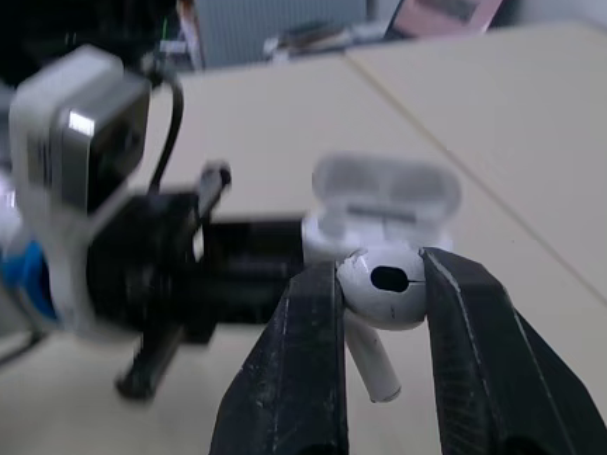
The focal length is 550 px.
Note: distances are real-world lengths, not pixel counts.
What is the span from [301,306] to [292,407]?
18mm

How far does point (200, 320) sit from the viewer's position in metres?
0.22

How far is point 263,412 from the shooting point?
0.06 m

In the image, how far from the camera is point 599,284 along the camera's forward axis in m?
0.36

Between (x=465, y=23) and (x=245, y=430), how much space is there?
1.06 m

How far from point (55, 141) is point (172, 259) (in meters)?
0.06

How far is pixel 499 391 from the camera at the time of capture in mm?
62

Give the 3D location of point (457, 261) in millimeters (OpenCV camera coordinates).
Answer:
(25, 6, 88)

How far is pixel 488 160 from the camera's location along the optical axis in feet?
1.64

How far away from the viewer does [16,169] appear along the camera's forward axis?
0.610ft

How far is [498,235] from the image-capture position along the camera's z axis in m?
0.41

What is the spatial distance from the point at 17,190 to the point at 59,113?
0.113 feet

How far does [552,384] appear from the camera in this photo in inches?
2.49

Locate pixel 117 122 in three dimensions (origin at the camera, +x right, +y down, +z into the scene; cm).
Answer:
(-6.4, -3.6, 19.3)

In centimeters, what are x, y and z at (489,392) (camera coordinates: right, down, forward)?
(2.2, 1.9, 6.2)

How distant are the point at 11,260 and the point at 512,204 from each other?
358 millimetres

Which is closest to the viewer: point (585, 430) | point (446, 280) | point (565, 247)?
point (585, 430)

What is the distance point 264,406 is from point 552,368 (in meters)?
0.04

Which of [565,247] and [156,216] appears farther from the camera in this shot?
[565,247]

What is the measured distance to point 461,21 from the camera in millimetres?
999

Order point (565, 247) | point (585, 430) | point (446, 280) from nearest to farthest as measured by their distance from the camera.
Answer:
point (585, 430), point (446, 280), point (565, 247)

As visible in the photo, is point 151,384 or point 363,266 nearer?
point 363,266

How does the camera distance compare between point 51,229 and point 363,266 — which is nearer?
point 363,266
